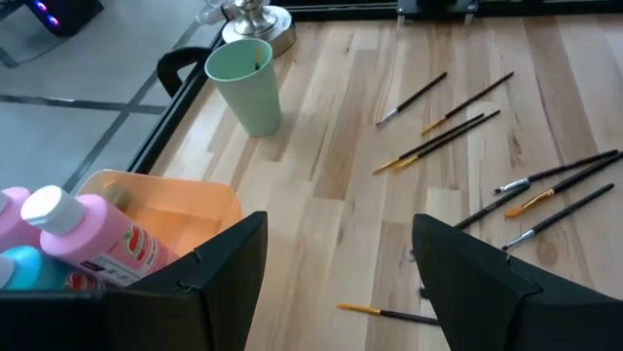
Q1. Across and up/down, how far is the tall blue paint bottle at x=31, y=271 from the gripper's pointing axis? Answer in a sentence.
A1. To line the gripper up with the tall blue paint bottle at x=31, y=271 in its own frame, it should move 19.7 cm to the left and 7.3 cm down.

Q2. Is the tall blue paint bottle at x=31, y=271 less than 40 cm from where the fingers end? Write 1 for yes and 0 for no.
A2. 1

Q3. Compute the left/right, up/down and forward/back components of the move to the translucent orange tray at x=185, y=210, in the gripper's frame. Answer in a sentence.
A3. Using the gripper's own axes, the move from the fingertips to the translucent orange tray at x=185, y=210 is 16.5 cm to the left, 10.9 cm down and 24.6 cm forward.

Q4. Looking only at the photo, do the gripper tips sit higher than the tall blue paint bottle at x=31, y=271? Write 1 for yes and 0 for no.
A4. 1.

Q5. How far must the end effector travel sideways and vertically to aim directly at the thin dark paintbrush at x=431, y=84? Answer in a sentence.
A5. The gripper is lined up with the thin dark paintbrush at x=431, y=84 once it moves 15.4 cm to the right and 2.9 cm up.

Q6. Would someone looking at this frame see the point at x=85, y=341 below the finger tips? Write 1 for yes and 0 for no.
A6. 1.

